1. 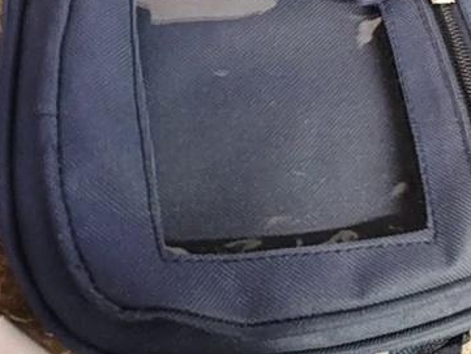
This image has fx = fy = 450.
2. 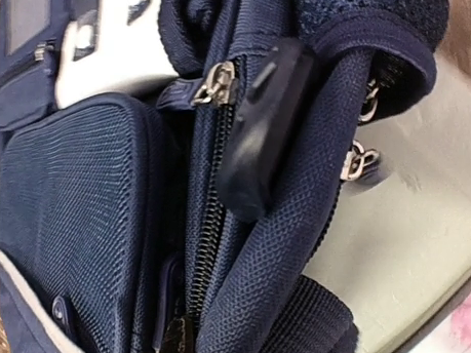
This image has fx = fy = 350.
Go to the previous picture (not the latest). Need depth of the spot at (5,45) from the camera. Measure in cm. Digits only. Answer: 12
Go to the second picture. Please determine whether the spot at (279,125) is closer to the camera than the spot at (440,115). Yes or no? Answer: Yes
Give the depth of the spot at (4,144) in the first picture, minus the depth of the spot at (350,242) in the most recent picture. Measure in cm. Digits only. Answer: -7
